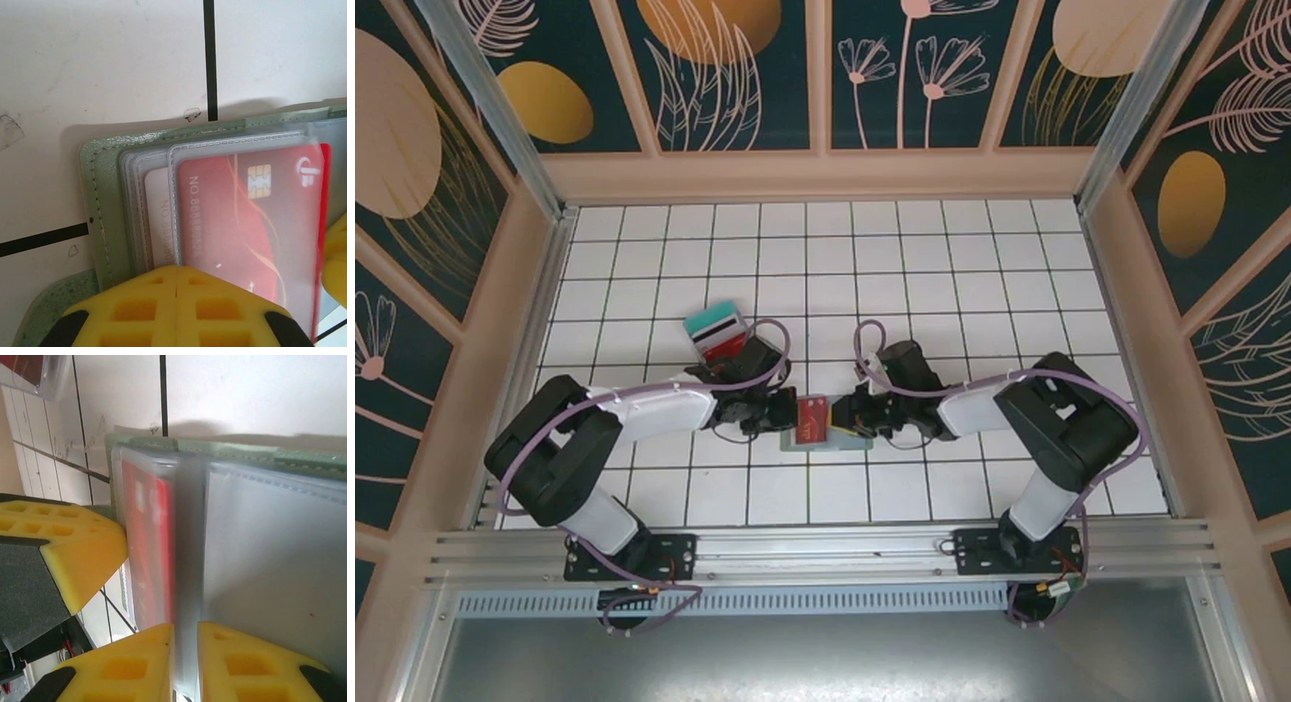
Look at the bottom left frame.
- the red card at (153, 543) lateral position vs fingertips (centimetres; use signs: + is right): -1
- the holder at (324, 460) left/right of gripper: right
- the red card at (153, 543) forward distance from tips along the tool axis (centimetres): 2
